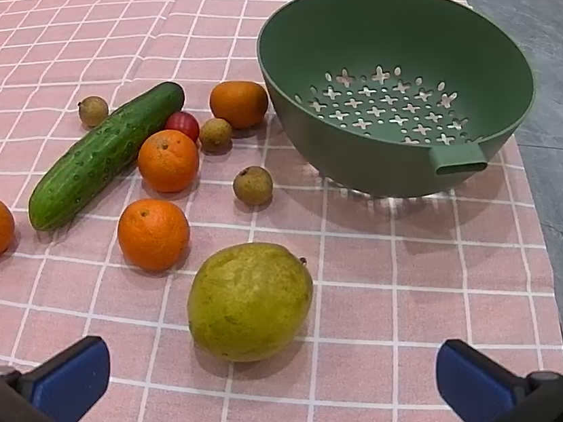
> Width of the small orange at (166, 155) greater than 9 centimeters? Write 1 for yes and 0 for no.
0
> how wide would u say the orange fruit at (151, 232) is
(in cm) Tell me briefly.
About 4.5 centimeters, judging by the image.
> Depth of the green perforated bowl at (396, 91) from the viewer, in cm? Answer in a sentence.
It's about 41.6 centimeters away.
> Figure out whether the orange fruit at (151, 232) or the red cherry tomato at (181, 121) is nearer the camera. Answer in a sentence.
The orange fruit is closest.
